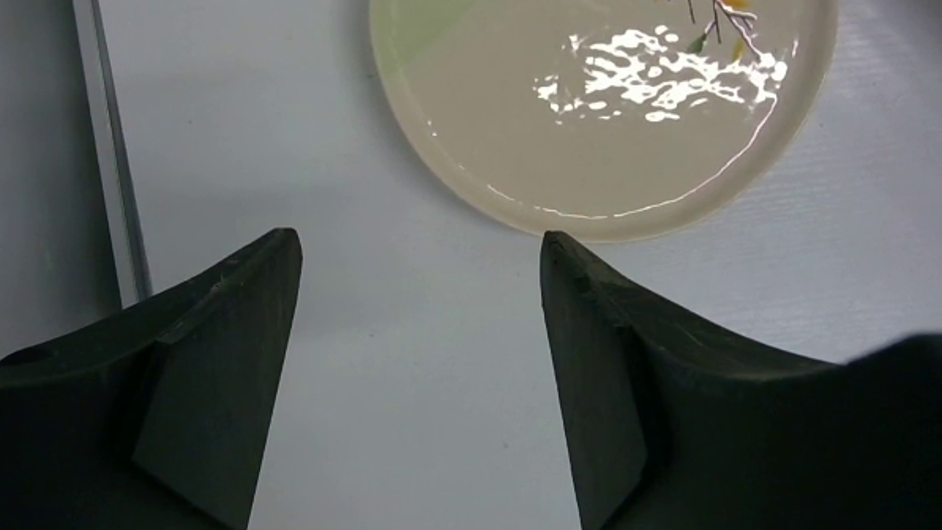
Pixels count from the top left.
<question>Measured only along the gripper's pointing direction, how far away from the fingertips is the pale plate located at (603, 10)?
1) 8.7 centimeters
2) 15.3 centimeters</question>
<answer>2)</answer>
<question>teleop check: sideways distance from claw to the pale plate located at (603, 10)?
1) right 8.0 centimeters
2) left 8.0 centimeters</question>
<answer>1)</answer>
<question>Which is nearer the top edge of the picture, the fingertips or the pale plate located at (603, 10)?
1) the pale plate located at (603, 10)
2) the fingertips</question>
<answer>1)</answer>
